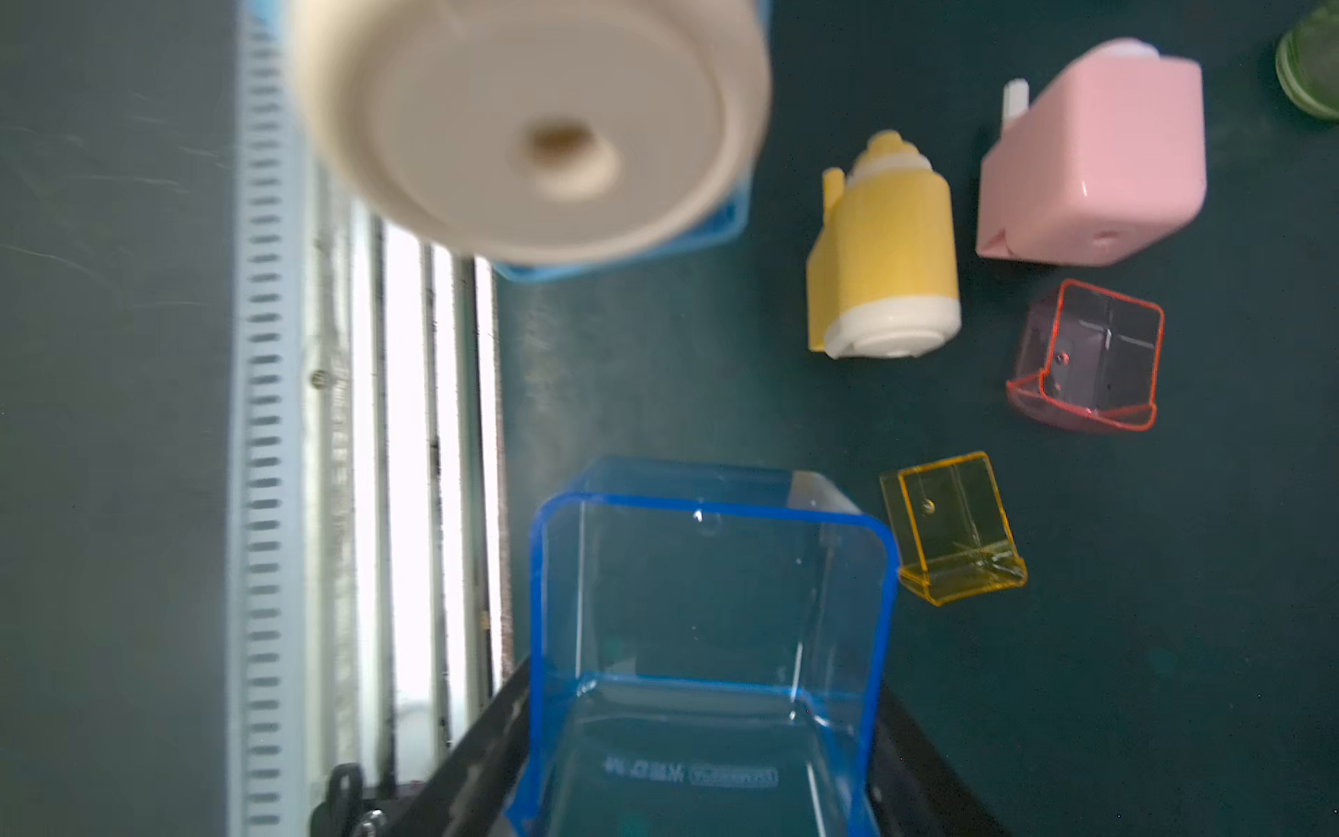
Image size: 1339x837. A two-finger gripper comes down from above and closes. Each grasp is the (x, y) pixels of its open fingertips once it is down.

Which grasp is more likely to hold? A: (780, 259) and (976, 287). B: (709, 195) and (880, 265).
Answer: A

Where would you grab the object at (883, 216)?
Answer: [[794, 242], [964, 271]]

